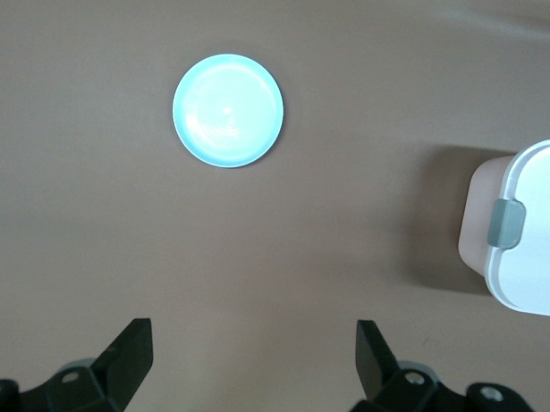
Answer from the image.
Operator: Is the camera closer to the spot at pixel x=24, y=374 than to the spot at pixel x=345, y=4?
Robot: no
Operator: Looking at this photo, what's the depth of the spot at pixel x=95, y=356? Tell me briefly.
Robot: Roughly 0.653 m.
Operator: Determine whether the spot at pixel x=536, y=383 is located at a distance greater than 0.3 m from the camera.
Robot: yes
Operator: Looking at this photo, what's the depth of the spot at pixel x=437, y=274? Tell me briefly.
Robot: Depth: 0.622 m.
Operator: distance from camera to the spot at pixel x=451, y=324? Answer in a sentence.
Robot: The depth is 0.632 m.
Operator: Is the spot at pixel x=433, y=206 less than 0.81 m away from where the picture was taken?
Robot: yes
